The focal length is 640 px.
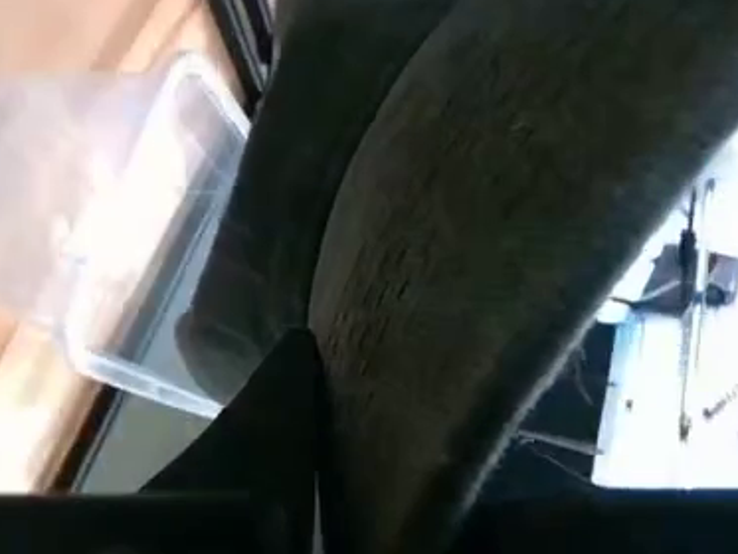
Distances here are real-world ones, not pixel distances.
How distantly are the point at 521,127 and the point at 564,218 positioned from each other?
0.013 meters

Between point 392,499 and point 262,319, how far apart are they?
0.064 metres

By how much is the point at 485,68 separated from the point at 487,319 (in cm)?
3.2

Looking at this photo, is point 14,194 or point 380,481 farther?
point 14,194

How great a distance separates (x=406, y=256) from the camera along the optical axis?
8.2 cm

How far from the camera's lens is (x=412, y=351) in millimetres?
77

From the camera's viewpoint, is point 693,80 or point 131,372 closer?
point 693,80

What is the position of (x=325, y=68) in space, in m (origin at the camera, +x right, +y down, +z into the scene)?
(-0.008, -0.038, 0.118)

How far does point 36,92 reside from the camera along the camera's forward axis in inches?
16.29

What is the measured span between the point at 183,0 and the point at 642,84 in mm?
574

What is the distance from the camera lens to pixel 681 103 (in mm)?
65

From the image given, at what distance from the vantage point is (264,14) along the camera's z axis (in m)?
0.647

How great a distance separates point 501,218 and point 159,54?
1.765 feet

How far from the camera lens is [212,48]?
0.619m

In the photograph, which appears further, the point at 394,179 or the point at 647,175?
the point at 394,179

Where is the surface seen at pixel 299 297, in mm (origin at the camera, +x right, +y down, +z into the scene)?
(-13, 4, 120)

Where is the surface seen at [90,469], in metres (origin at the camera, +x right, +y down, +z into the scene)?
(-0.243, 0.169, 0.536)

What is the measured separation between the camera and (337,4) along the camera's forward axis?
118 mm

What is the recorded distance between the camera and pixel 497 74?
79mm

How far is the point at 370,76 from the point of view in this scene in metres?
0.111

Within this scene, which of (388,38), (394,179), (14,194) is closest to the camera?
(394,179)

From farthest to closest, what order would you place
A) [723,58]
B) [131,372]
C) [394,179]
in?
[131,372], [394,179], [723,58]

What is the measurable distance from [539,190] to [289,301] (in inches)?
2.46
